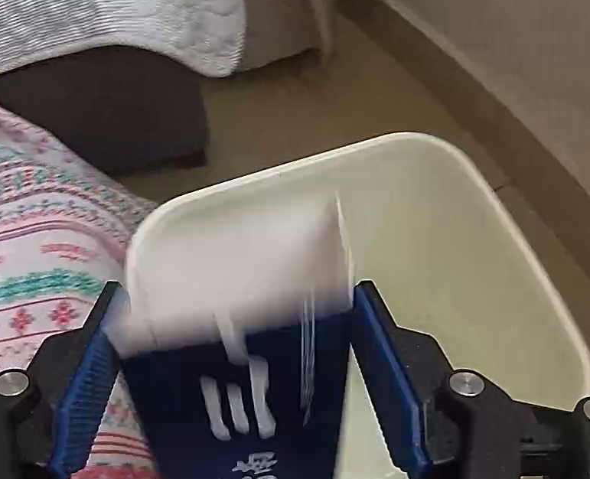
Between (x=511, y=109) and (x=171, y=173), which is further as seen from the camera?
(x=171, y=173)

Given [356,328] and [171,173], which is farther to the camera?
[171,173]

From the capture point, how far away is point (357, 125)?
677mm

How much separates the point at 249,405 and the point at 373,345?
0.127ft

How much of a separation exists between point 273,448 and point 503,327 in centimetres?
21.3

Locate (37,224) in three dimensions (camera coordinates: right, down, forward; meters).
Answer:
(-0.172, -0.006, 0.283)

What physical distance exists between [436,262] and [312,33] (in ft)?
1.507

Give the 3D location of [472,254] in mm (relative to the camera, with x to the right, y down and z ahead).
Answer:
(120, 13, 305)

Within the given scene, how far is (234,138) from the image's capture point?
669 mm

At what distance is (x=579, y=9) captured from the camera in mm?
389

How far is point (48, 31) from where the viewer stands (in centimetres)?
37.5

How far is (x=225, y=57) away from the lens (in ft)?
1.450

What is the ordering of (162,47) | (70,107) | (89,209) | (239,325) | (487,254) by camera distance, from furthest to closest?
(70,107) > (162,47) > (89,209) > (487,254) > (239,325)

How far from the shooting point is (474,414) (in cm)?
7.3

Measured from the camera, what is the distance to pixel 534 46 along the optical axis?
479mm

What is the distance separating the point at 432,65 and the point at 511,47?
6.56 inches

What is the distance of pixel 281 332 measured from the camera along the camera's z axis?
10.8cm

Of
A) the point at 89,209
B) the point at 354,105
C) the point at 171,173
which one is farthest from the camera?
the point at 354,105

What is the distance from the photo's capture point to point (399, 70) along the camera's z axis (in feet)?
2.427

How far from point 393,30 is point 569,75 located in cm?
35.0

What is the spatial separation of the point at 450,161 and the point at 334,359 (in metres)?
0.221

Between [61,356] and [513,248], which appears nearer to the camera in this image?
[61,356]

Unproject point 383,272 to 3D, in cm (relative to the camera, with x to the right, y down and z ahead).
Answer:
(7.8, 3.0, 41.6)
